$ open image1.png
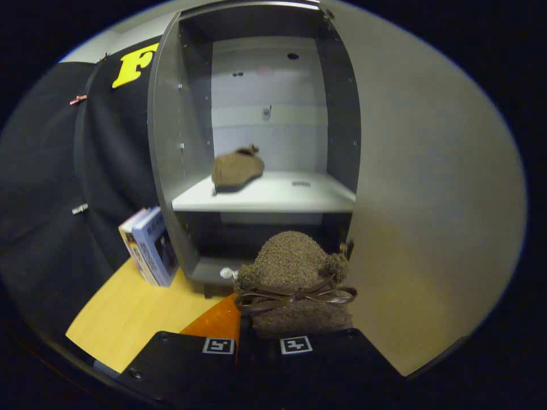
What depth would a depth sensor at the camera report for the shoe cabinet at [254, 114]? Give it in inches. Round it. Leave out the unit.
19
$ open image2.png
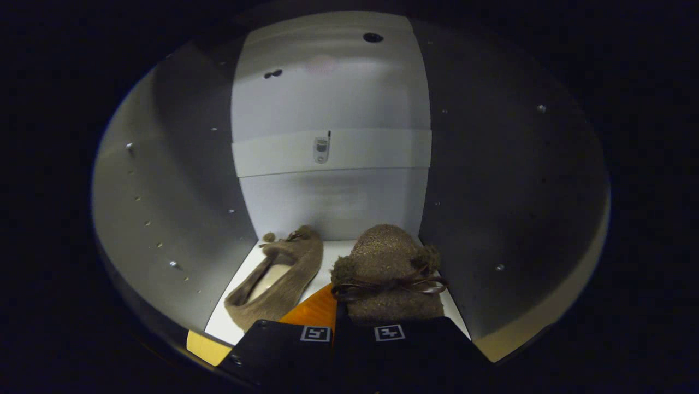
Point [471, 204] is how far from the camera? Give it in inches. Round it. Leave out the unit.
6
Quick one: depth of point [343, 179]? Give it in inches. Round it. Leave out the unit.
12
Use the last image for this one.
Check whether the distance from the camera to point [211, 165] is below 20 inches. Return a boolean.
True
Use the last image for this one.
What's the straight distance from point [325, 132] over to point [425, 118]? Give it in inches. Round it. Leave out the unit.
6
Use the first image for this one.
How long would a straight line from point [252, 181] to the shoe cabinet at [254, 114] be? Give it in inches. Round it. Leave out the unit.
9
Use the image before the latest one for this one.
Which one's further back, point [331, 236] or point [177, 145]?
point [331, 236]
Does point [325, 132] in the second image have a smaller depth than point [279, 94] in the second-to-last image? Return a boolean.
True
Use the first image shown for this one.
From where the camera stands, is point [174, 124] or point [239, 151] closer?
point [174, 124]
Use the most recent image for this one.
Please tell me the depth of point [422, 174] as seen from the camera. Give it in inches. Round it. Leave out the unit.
11
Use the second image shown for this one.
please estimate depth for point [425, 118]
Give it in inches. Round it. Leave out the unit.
9
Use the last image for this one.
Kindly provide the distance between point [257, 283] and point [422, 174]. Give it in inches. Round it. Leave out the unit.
13
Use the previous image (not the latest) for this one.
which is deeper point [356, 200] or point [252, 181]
point [252, 181]
